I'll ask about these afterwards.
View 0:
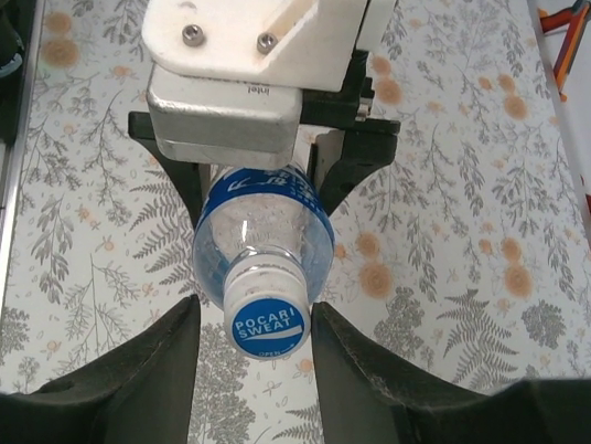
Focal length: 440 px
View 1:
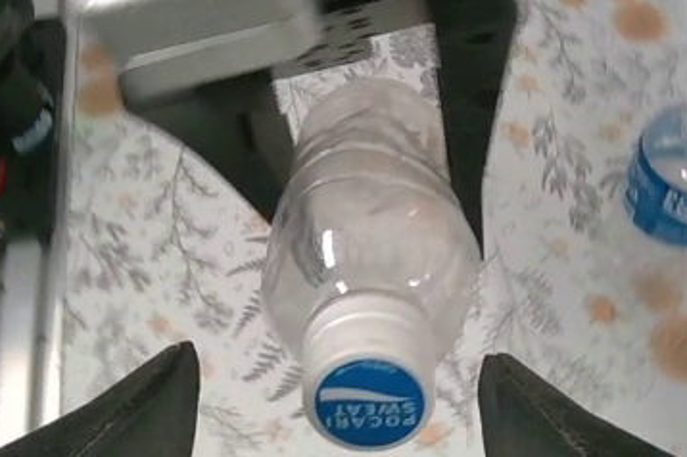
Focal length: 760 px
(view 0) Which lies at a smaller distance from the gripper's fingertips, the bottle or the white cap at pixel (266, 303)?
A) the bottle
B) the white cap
B) the white cap
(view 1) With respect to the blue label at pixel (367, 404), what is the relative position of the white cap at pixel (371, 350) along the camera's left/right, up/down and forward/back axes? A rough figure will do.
1 mm right; 12 mm up; 4 mm back
